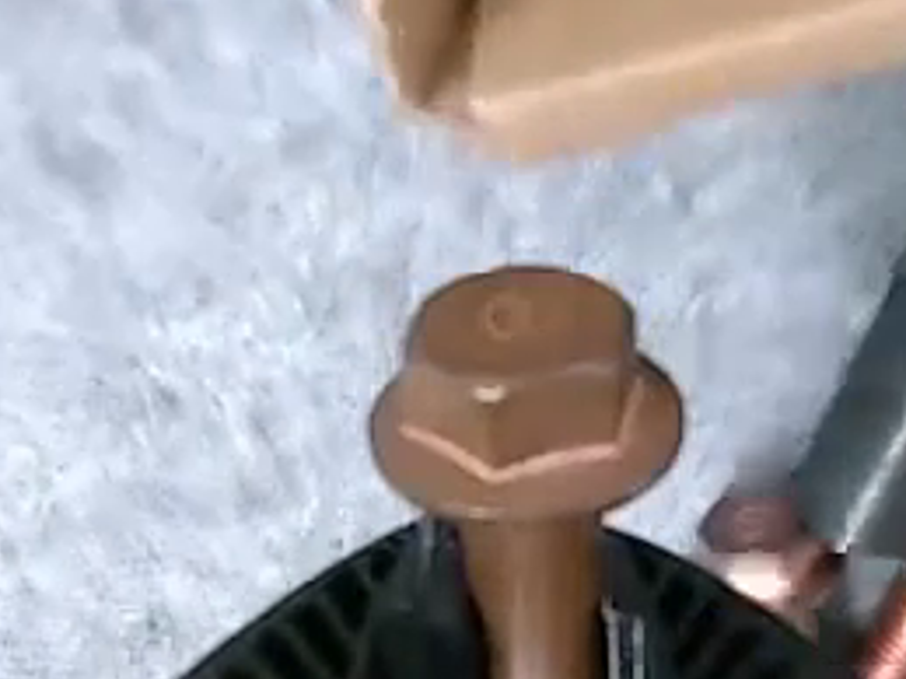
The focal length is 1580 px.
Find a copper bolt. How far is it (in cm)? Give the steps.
Pixel: (757, 547)
Opposite edges: (718, 502), (820, 603)
Span in the image = √((820 − 718)² + (603 − 502)²) = 144 px
Actual span ≈ 1.9 cm
Distance = focal length × actual span / span in the image = 1580 × 1.9 / 144 = 20.8 cm
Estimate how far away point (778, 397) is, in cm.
20.4
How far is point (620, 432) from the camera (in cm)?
11.0
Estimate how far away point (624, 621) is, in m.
0.117
